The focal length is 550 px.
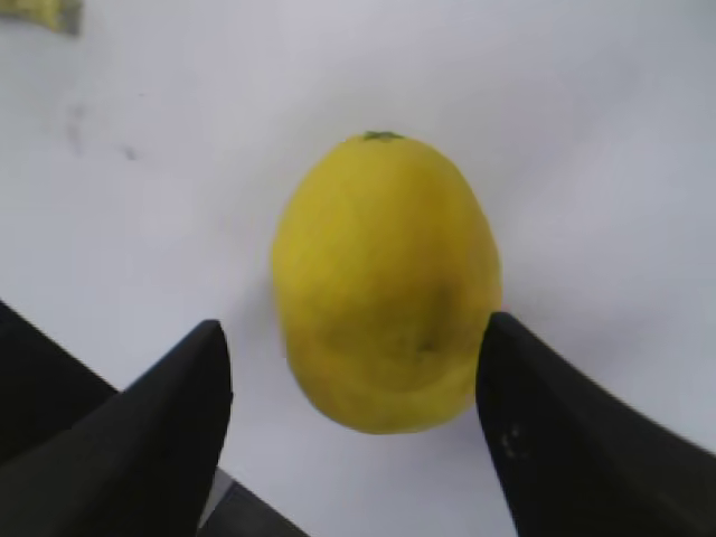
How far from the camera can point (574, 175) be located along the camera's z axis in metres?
0.16

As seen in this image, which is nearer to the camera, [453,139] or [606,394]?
[606,394]

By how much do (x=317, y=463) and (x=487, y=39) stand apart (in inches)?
6.11

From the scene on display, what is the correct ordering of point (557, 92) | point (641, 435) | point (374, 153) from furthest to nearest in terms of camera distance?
point (557, 92) > point (374, 153) > point (641, 435)

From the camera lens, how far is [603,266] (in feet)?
0.55

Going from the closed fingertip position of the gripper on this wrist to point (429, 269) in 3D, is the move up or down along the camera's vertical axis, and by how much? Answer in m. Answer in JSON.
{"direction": "up", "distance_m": 0.021}

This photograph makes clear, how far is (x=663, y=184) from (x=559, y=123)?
35 millimetres

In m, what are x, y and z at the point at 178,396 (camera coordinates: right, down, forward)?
(-0.029, 0.023, 0.087)

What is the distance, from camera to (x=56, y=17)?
157 millimetres

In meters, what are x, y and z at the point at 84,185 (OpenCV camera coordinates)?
(-0.086, -0.020, 0.173)

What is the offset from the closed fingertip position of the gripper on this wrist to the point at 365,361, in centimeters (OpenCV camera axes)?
(0.2, 0.0, 0.3)

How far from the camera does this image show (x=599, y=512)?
0.07 m

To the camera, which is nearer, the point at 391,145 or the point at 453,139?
the point at 391,145

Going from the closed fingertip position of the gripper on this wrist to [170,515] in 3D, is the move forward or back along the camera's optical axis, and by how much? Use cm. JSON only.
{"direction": "back", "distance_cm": 3.7}

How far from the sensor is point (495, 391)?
0.11 metres

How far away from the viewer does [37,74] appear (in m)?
0.16

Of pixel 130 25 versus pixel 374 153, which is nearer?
pixel 374 153

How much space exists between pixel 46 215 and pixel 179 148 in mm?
52

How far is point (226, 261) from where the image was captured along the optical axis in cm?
17.8

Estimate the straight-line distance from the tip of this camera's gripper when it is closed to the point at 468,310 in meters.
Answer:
0.03

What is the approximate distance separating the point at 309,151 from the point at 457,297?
2.67 inches

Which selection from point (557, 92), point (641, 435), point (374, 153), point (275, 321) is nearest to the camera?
point (641, 435)

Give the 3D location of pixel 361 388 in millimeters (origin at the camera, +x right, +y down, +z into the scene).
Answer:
(0, 33, 128)

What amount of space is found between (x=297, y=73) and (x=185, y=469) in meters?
0.11

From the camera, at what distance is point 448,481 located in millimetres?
202

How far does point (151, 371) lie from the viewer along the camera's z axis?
9.3 centimetres

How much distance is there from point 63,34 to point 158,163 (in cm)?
4.4
